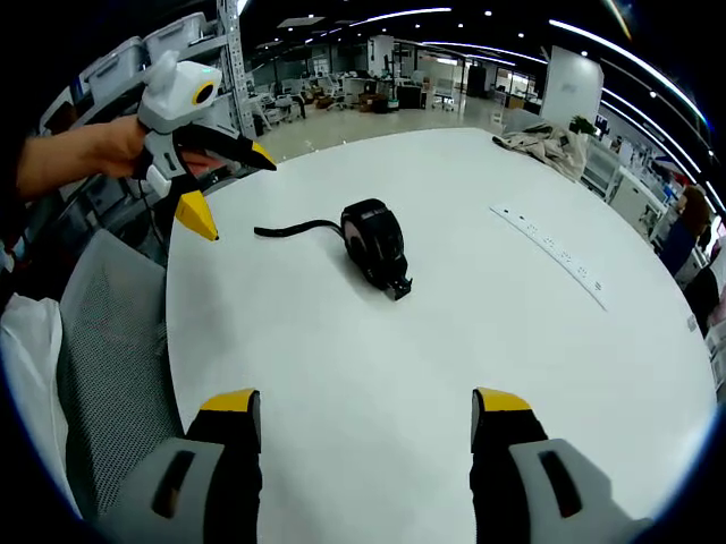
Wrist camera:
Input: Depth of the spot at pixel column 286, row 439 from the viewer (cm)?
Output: 18
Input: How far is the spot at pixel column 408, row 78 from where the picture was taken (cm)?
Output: 395
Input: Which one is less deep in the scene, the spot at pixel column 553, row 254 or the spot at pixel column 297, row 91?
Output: spot at pixel column 553, row 254
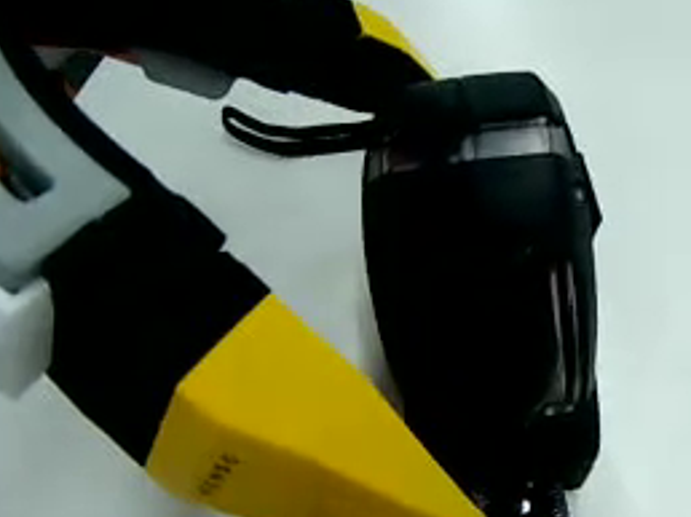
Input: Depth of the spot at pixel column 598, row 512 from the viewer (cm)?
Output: 13
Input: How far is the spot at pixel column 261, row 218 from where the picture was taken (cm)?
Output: 24
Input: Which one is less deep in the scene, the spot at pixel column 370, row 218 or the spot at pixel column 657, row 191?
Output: spot at pixel column 370, row 218
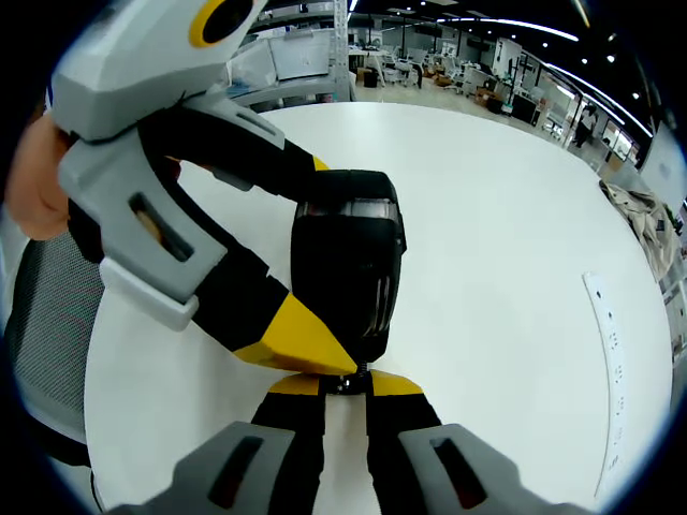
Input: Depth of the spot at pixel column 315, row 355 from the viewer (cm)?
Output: 7
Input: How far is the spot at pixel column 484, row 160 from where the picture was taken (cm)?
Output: 27
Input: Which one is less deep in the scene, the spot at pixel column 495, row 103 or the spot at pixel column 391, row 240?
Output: spot at pixel column 391, row 240
